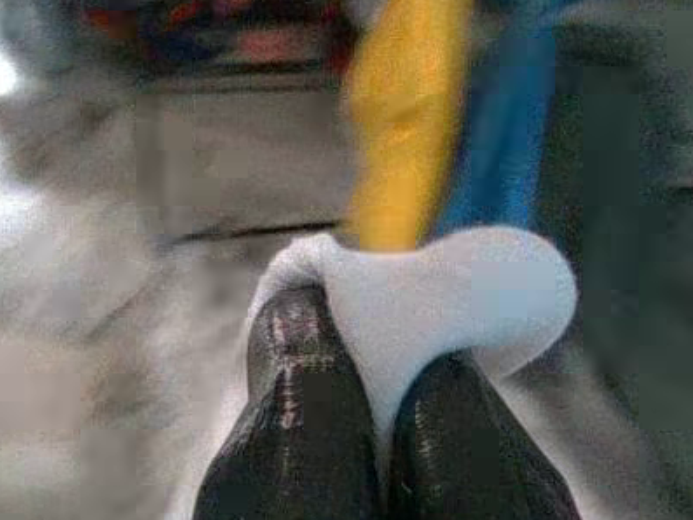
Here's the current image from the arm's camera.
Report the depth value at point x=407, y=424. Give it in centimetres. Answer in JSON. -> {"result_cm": 6.6}
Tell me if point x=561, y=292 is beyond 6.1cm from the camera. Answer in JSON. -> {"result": true}
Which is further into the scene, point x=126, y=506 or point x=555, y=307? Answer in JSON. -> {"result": "point x=126, y=506"}
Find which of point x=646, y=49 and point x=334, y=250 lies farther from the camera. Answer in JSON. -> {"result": "point x=646, y=49"}
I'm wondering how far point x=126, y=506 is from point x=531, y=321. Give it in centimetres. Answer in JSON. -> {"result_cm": 96.9}
